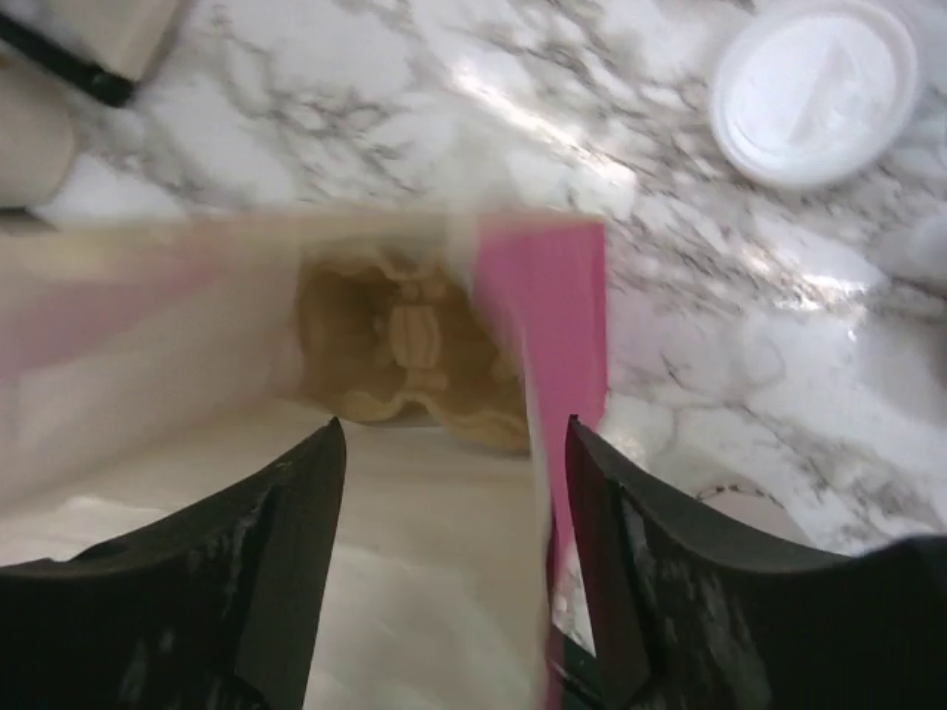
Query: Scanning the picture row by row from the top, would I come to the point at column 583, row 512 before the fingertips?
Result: no
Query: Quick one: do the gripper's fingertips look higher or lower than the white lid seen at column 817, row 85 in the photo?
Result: lower
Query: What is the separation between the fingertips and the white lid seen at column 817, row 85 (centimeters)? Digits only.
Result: 26.9
